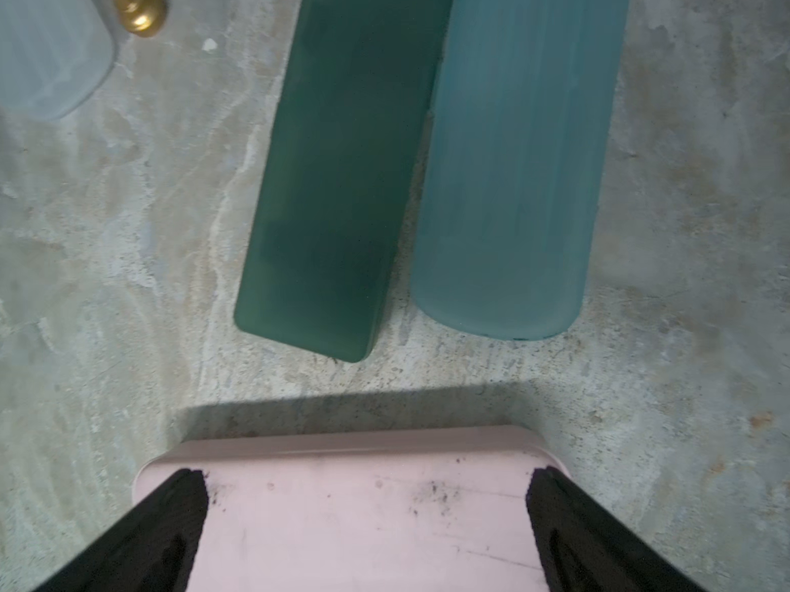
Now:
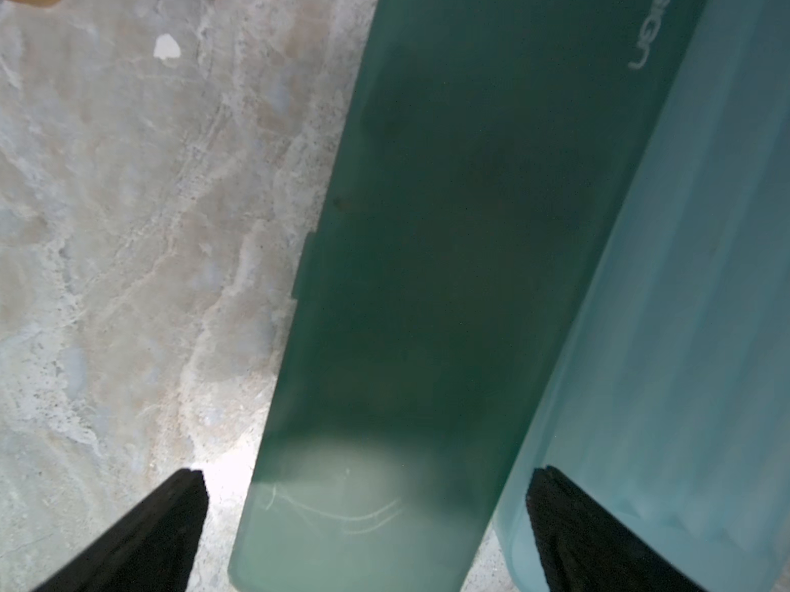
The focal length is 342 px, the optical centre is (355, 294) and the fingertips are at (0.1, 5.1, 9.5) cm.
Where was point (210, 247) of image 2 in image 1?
[229, 145]
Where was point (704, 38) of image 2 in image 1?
out of view
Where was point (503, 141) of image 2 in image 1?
[375, 39]
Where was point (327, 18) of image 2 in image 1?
[290, 15]
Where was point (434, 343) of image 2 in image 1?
[349, 152]
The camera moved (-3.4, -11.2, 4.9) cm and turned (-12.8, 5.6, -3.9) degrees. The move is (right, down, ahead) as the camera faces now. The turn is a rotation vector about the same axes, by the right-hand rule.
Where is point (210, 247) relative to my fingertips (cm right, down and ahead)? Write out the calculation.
Match in image 1: (229, 145)
Lens distortion: small
Corrected for the turn = (229, 145) rotated by (12.8, -5.6, 3.9) degrees = (183, 21)
Disparity in y = 21 - 247 = -226 px
Pixels from centre = 21 - 294 = -273 px
Depth = (focal length · move down - pixels from centre · move ahead) / disparity = (342 · (-11.2) - (-273) · 4.9) / (-226) = (-3830.4 - (-1337.7)) / (-226) = -2492.7 / (-226) = 11.0 cm
Right of the camera = (x - centre x) · depth / focal length = (210 - 355) · 11.0 / 342 = -4.7 cm
Down from the camera = (y - centre y) · depth / focal length = (247 - 294) · 11.0 / 342 = -1.5 cm
Offset = (right, down, depth) - fingertips = (-4.7, -1.5, 11.0) - (0.1, 5.1, 9.5) = (-4.8, -6.6, 1.5) cm
Is that point where the fingertips would close? no
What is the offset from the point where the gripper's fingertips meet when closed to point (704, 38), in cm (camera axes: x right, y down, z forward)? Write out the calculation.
Match in image 1: out of view, so can't triangulate
Depth ≈ 8.4 cm
Right of the camera ≈ 8.6 cm
Down from the camera ≈ -5.9 cm
Offset = (right, down, depth) - fingertips = (8.6, -5.9, 8.4) - (0.1, 5.1, 9.5) = (8.5, -11.0, -1.1) cm
Is that point where the fingertips would close? no
